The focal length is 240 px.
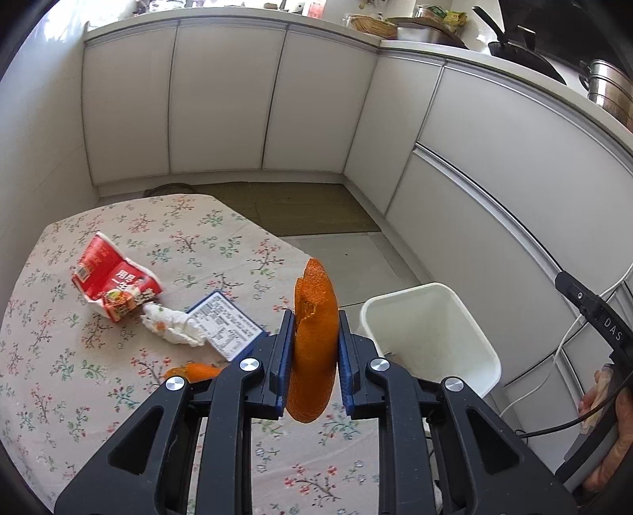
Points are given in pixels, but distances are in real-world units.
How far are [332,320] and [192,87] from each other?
0.952m

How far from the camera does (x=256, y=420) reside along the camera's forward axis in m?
0.207

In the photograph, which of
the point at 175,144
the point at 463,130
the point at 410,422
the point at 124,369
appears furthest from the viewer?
the point at 175,144

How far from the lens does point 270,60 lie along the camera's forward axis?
0.660 meters

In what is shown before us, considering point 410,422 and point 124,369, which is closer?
point 410,422

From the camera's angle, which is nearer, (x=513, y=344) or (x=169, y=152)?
(x=513, y=344)

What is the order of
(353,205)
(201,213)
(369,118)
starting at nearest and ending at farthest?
(201,213)
(369,118)
(353,205)

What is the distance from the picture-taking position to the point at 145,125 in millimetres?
648

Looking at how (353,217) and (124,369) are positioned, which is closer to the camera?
(124,369)

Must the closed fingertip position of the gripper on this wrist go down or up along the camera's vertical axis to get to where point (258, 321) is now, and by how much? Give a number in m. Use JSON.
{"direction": "down", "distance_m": 0.043}

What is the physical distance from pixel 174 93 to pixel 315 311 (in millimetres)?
958

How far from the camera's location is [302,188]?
111.2cm

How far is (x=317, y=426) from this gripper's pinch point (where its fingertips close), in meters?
0.166

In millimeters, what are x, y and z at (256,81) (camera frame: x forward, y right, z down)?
(708, -227, -661)

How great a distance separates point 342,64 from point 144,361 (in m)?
1.094

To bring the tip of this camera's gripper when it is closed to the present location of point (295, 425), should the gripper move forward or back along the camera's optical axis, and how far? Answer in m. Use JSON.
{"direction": "forward", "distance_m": 0.082}

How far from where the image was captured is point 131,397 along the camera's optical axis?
176mm

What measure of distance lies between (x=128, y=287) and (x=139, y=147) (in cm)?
80.7

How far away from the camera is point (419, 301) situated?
1.384 ft

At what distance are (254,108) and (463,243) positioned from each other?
34.11 inches

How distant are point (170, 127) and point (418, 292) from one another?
0.976 meters

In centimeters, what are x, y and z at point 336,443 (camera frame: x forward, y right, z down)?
(20.3, 2.0, 19.4)

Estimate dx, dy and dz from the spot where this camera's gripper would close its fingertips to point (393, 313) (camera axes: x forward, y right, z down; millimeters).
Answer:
(277, 134, 59)

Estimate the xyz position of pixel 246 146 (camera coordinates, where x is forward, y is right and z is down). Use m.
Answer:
(0.896, -0.291, -0.462)

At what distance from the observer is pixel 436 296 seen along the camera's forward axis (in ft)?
1.402

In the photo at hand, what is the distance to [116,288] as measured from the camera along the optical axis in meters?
0.230

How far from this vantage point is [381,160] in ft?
2.882
